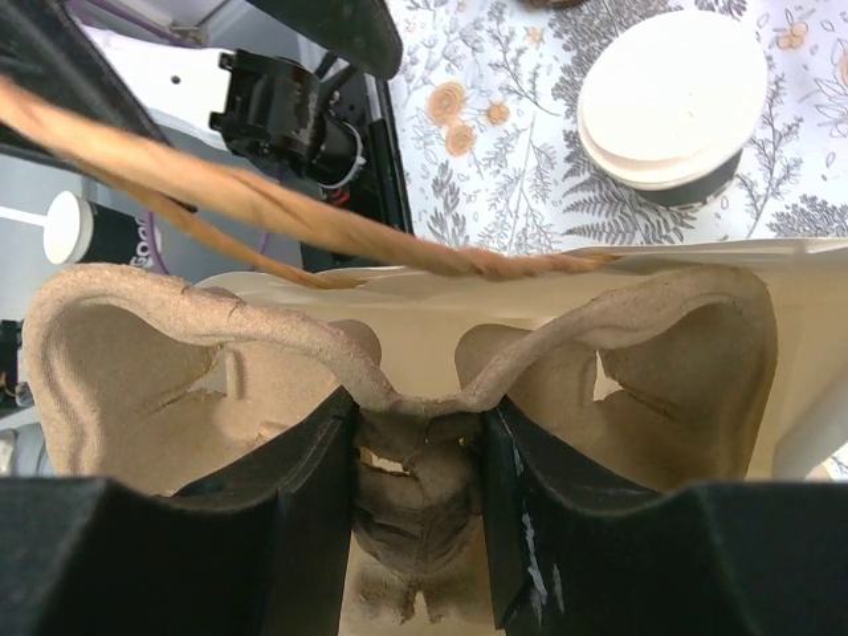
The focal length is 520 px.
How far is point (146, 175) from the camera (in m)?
0.107
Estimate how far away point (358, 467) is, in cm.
11.7
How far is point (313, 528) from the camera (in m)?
0.081
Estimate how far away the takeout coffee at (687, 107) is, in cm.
26.3
